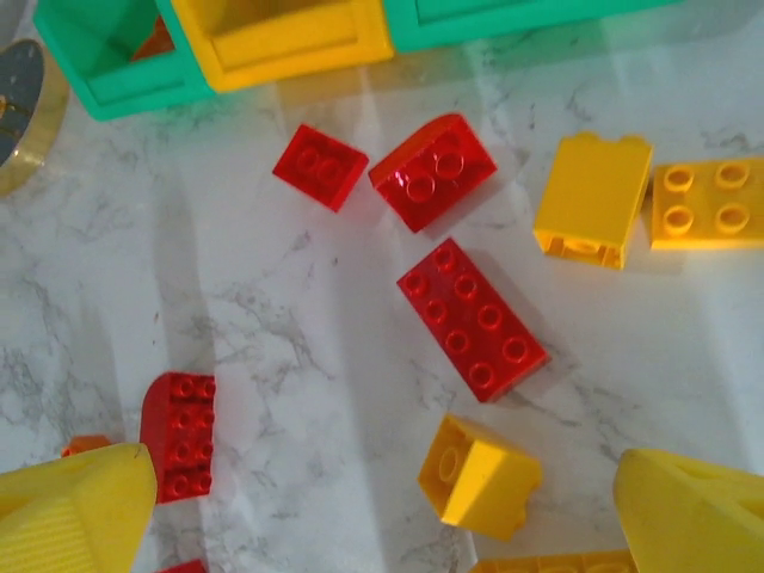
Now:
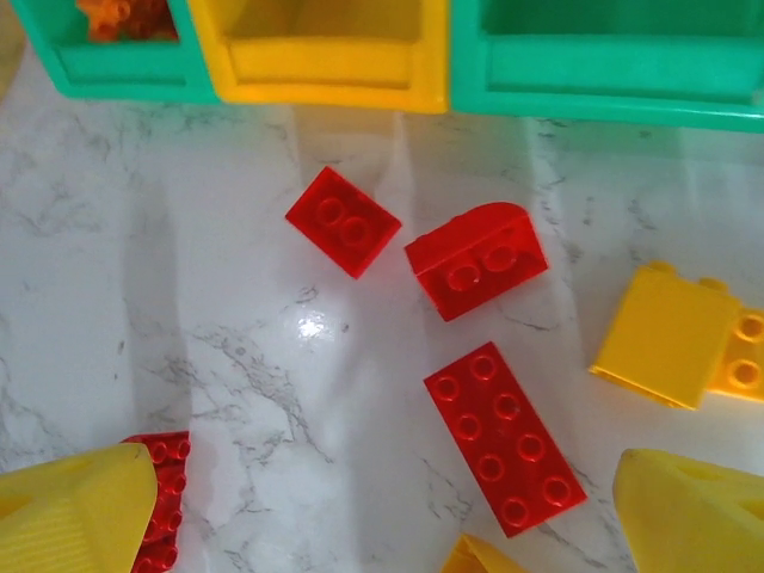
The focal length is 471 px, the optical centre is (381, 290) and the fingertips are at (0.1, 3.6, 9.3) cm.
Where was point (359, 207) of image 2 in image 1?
[330, 150]
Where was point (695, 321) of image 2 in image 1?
[615, 172]
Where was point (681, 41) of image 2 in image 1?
out of view
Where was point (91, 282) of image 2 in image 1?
[129, 269]
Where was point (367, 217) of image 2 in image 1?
[337, 157]
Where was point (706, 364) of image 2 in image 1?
[627, 206]
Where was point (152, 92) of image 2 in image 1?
[160, 98]
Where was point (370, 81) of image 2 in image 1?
[326, 43]
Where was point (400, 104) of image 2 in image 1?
[355, 57]
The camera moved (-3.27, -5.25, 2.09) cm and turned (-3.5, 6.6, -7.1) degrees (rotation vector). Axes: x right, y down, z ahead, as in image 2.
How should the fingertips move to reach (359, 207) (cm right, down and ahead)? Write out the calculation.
Match in image 1: (330, 150)
Lens distortion: small
Without the rotation = (330, 150) rotated by (3.5, -6.6, 7.1) degrees = (293, 106)
Parallax in y = 106 - 207 = -101 px
Pixels from centre = 106 - 290 = -184 px
Depth = (focal length * move down - pixels from centre * move ahead) / parallax = (471 * (-5.25) - (-184) * 2.09) / (-101) = (-2472.75 - (-384.56)) / (-101) = -2088.19 / (-101) = 20.7 cm
Right of the camera = (x - centre x) * depth / focal length = (359 - 381) * 20.7 / 471 = -1.0 cm
Down from the camera = (y - centre y) * depth / focal length = (207 - 290) * 20.7 / 471 = -3.6 cm
From the fingertips = (right, down, depth) - fingertips = (-1.0, -3.6, 20.7) - (0.1, 3.6, 9.3) = (-1.1, -7.2, 11.4) cm
Would closing now pinch that exact spot? no
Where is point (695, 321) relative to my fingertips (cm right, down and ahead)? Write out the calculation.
Match in image 1: (615, 172)
Lens distortion: small
Without the rotation = (615, 172) rotated by (3.5, -6.6, 7.1) degrees = (568, 173)
Parallax in y = 173 - 321 = -148 px
Pixels from centre = 173 - 290 = -117 px
Depth = (focal length * move down - pixels from centre * move ahead) / parallax = (471 * (-5.25) - (-117) * 2.09) / (-148) = (-2472.75 - (-244.53)) / (-148) = -2228.22 / (-148) = 15.1 cm
Right of the camera = (x - centre x) * depth / focal length = (695 - 381) * 15.1 / 471 = 10.1 cm
Down from the camera = (y - centre y) * depth / focal length = (321 - 290) * 15.1 / 471 = 1.0 cm
From the fingertips = (right, down, depth) - fingertips = (10.1, 1.0, 15.1) - (0.1, 3.6, 9.3) = (10.0, -2.6, 5.8) cm
Would closing now pinch that exact spot? no
